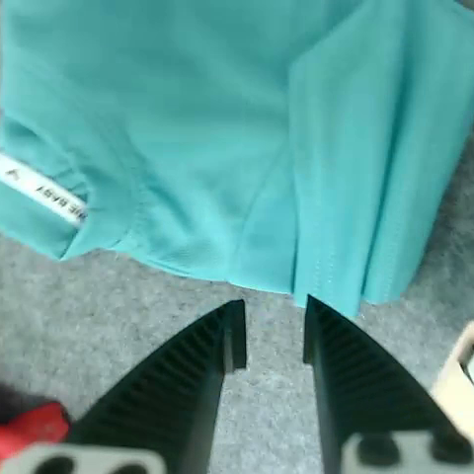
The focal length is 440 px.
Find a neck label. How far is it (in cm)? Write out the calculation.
Position in the image: (38, 189)
Endpoints: (29, 199), (44, 175)
Size in pixels = √((44 - 29)² + (199 - 175)²) = 28 px
Real size ≈ 1.1 cm
Depth = focal length · real size / size in pixels = 440 · 1.1 / 28 = 17.3 cm
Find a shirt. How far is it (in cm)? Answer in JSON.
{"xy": [204, 128], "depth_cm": 18.7}
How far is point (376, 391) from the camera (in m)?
0.09
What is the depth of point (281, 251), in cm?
20.2
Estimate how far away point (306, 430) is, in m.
0.25
